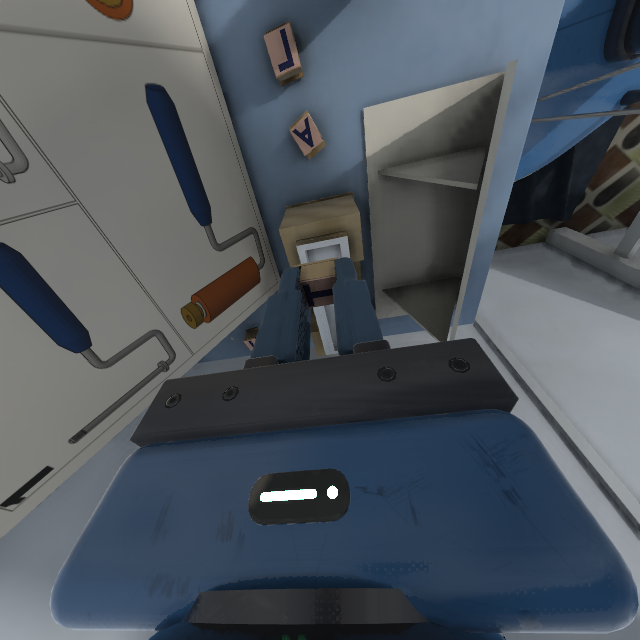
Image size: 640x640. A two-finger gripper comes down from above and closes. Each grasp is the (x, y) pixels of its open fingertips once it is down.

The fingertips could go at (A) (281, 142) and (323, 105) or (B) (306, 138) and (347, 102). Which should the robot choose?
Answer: A

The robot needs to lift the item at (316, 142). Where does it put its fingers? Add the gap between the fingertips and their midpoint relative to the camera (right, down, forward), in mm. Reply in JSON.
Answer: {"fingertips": [[289, 151], [327, 118]], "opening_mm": 42, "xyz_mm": [-11, -166, 211]}

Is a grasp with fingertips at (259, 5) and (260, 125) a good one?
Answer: No

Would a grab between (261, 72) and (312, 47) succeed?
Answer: Yes

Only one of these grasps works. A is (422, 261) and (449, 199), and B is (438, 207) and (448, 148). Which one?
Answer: B

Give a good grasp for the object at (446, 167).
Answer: [[441, 213], [474, 131]]

